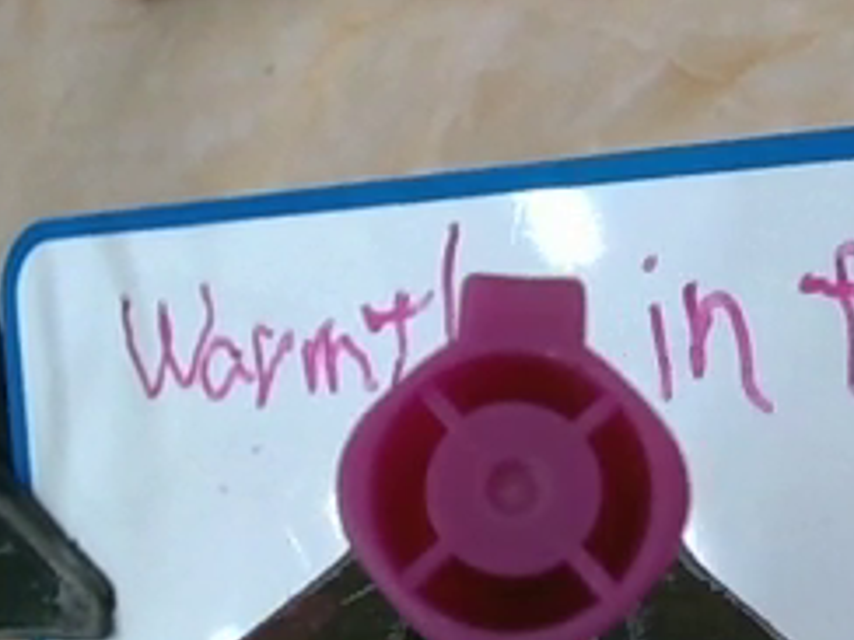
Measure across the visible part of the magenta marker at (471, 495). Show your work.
Physical span ≈ 1.6 cm
Opposite edges: (361, 561), (637, 396)
Span in pixels = sqrt((637 - 361)^2 + (561 - 396)^2) = 322 px
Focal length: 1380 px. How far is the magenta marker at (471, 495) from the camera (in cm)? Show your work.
Distance from the camera = focal length * physical span / span in pixels = 1380 * 1.6 / 322 = 6.9 cm
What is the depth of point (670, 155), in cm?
26.6
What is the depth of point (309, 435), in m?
0.313
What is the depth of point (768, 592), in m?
0.255
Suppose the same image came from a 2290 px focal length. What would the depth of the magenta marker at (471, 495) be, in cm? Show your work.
Distance from the camera = focal length * physical span / span in pixels = 2290 * 1.6 / 322 = 11.4 cm
